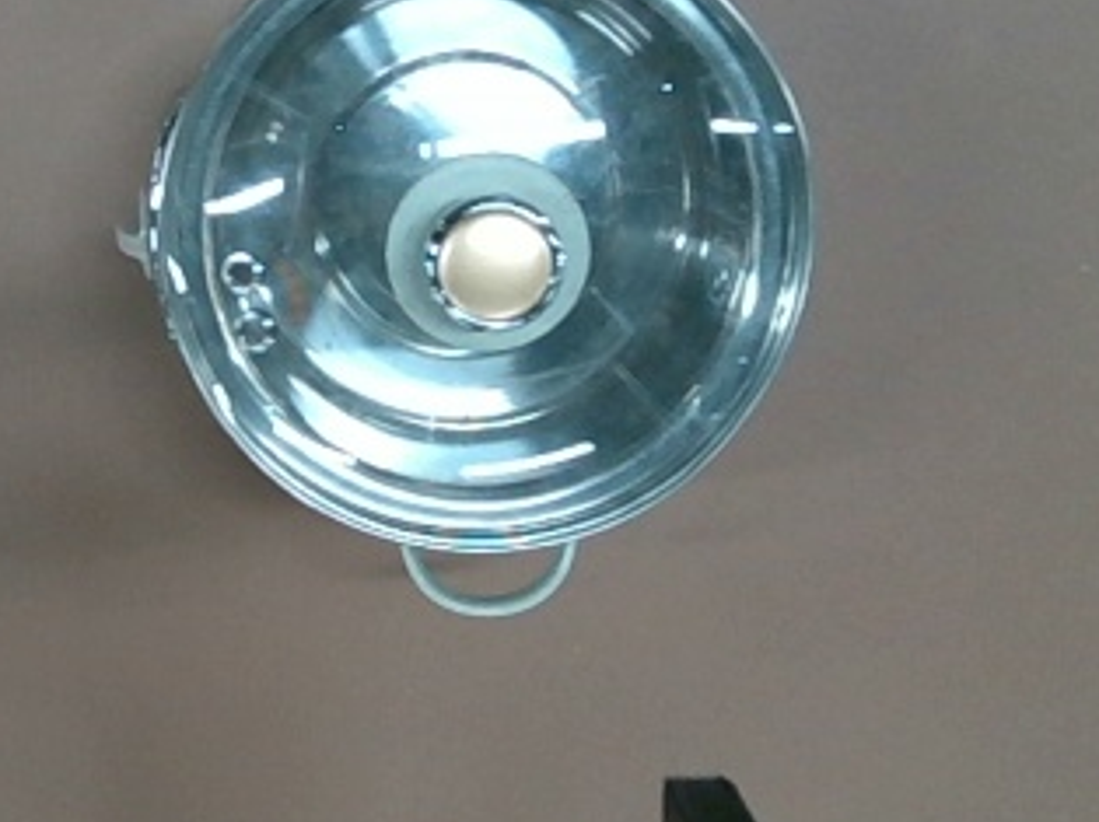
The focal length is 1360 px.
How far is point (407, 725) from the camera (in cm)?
67.4
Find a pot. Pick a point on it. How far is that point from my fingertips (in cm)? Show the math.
Where the fingertips would meet: pixel (266, 806), depth ≈ 16.4 cm
Pot: pixel (474, 236), depth ≈ 45.4 cm
Forward = object depth - fingertip depth = 45.4 - 16.4 = 29.0 cm
Right of the fingertips ≈ 5.1 cm
Down from the fingertips ≈ -8.6 cm
Straight-line distance = sqrt(forward^2 + right^2 + down^2) = sqrt(29.0^2 + 5.1^2 + (-8.6)^2) = 30.7 cm
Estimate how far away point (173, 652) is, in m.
0.668
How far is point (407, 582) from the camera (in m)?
0.660
